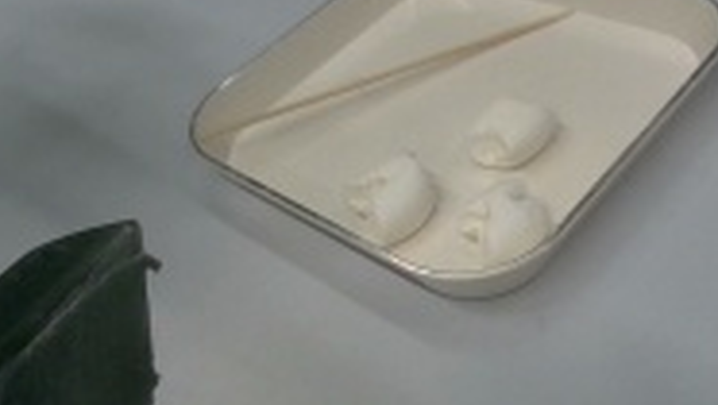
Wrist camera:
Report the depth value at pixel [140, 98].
The camera is 36.2 cm from pixel [140, 98].
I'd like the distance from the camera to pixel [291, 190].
About 29.1 cm.
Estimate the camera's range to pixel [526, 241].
Depth: 23.2 cm.
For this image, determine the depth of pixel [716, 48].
Somewhere near 26.1 cm.
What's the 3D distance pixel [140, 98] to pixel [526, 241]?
It comes to 19.7 cm.
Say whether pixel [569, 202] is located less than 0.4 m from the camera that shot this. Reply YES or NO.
YES.
